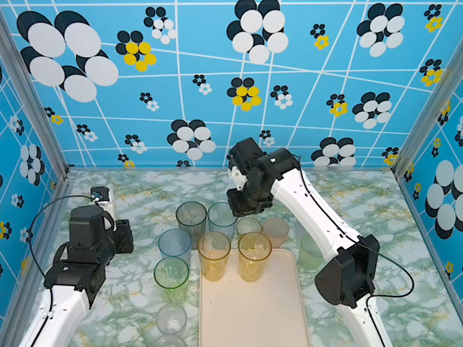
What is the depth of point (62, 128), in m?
1.138
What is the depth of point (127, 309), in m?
0.912
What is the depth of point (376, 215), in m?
1.100
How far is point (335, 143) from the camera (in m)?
1.194
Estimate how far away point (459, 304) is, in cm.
96.3
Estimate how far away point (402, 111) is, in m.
1.083
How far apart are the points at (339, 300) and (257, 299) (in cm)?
32.5
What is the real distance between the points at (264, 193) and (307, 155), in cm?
55.3
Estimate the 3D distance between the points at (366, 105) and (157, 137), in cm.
66.9
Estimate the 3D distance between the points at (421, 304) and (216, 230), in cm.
56.9
